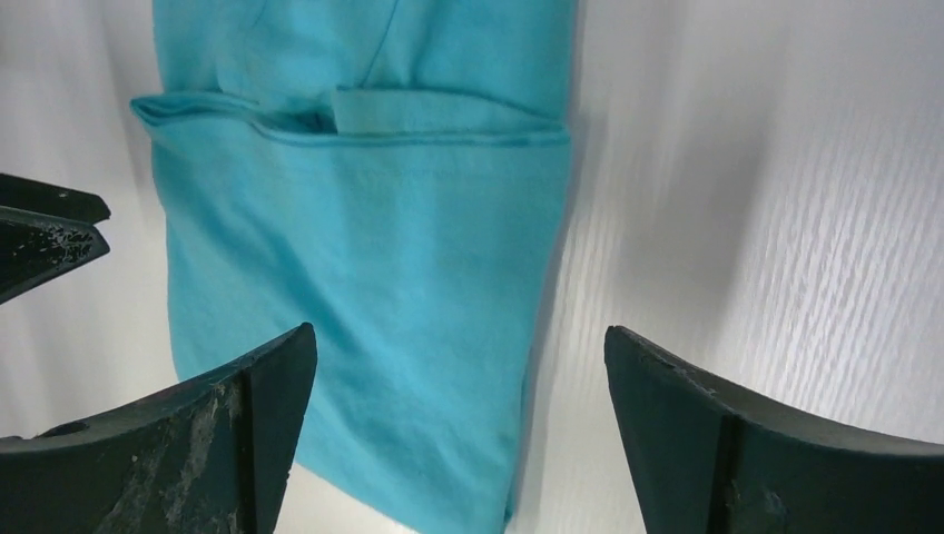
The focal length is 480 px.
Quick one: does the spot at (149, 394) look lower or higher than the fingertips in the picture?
lower
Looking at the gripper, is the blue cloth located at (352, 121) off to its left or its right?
left
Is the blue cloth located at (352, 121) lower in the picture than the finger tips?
no
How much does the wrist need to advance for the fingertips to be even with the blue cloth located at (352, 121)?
93 millimetres
